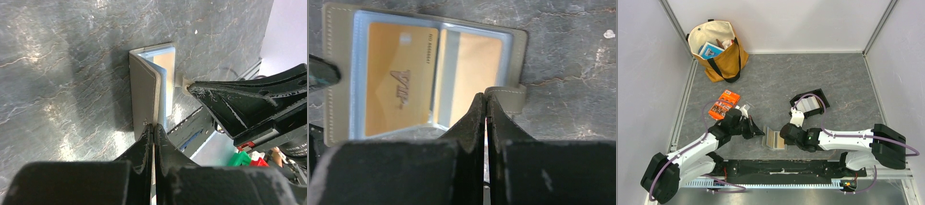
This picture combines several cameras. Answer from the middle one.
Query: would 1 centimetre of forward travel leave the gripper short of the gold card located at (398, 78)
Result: Yes.
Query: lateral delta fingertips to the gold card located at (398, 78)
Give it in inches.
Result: About 2.7 inches left.
